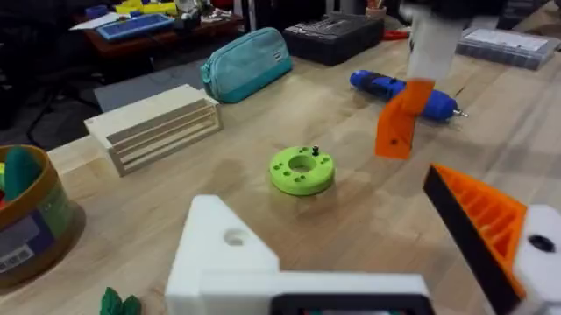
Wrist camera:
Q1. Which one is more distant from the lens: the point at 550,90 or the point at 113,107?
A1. The point at 113,107.

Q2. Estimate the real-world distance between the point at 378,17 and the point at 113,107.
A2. 107.2 centimeters.

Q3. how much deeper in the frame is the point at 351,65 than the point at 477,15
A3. 49.0 centimeters.

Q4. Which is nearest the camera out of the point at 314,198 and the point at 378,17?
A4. The point at 314,198.

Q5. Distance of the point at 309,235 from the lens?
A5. 36.5 centimeters.

